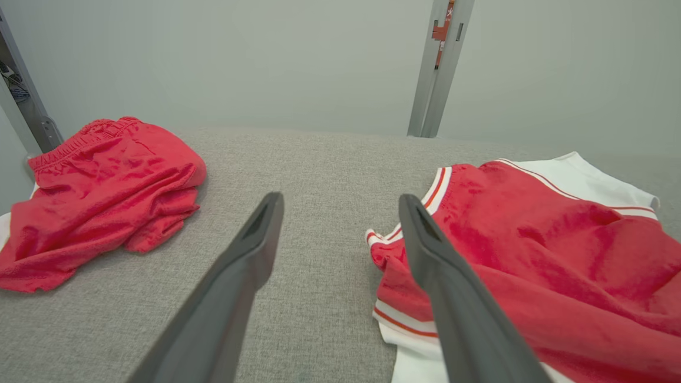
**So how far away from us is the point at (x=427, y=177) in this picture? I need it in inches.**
13 in

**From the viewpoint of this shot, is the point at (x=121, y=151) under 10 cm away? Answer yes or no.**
No

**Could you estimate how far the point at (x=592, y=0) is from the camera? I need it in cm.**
55 cm

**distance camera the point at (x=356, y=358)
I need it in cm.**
17 cm

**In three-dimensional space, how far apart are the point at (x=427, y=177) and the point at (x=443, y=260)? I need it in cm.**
25 cm

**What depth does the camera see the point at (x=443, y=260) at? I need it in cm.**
8 cm

